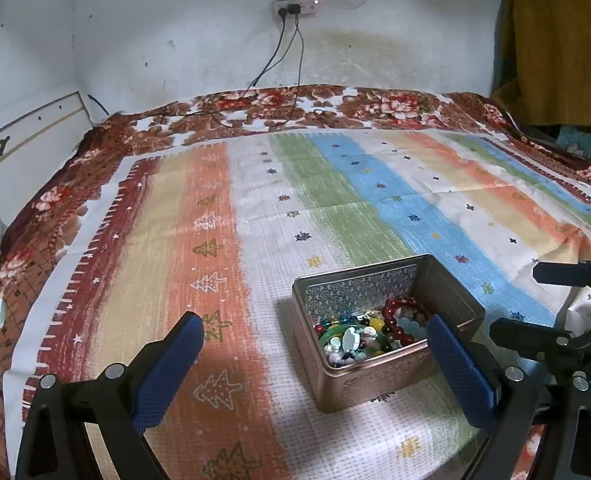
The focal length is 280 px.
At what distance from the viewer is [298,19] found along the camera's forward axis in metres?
0.89

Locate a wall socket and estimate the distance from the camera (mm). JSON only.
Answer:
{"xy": [294, 8], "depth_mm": 799}

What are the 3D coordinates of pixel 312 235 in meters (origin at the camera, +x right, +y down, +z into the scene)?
(0.024, -0.006, 0.390)

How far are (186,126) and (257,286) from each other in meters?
0.76

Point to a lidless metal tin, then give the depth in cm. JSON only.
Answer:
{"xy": [454, 293], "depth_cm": 21.7}

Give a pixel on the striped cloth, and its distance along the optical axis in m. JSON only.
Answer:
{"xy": [265, 220], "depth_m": 0.422}

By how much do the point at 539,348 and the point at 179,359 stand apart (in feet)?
0.54

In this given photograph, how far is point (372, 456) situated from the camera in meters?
0.16

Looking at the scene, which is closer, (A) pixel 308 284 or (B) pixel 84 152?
(A) pixel 308 284

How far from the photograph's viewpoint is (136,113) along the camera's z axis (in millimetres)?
987

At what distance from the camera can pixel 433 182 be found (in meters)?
0.53

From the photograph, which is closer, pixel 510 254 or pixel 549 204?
pixel 510 254

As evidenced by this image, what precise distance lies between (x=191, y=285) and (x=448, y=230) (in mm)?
381

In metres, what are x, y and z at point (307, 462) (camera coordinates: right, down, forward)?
(0.005, 0.163, 0.155)

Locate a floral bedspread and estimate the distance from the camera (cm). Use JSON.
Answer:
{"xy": [355, 103], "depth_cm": 98.7}

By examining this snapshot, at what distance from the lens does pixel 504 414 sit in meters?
0.04

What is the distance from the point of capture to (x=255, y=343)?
244 millimetres

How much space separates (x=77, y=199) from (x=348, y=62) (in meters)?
1.15

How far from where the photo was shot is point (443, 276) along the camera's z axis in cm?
23.3

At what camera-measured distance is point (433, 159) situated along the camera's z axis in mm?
632
